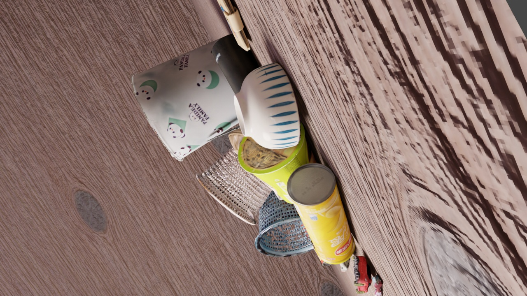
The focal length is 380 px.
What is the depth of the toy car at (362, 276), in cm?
66.3
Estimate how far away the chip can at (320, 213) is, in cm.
59.7
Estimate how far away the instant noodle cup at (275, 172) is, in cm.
60.8
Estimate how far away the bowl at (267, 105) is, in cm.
50.9
